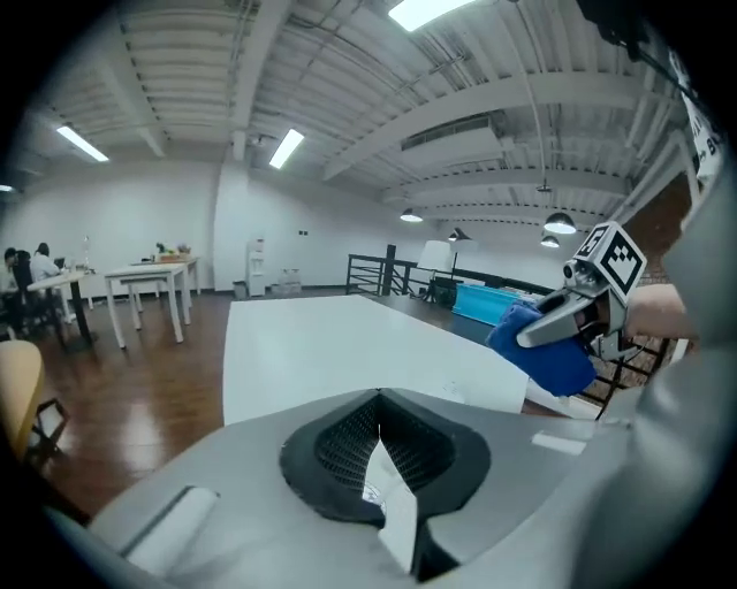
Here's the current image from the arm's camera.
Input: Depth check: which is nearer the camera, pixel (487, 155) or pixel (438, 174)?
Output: pixel (487, 155)
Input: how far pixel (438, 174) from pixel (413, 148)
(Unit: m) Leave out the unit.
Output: 1.31
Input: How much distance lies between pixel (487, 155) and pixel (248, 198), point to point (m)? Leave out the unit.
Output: 3.95
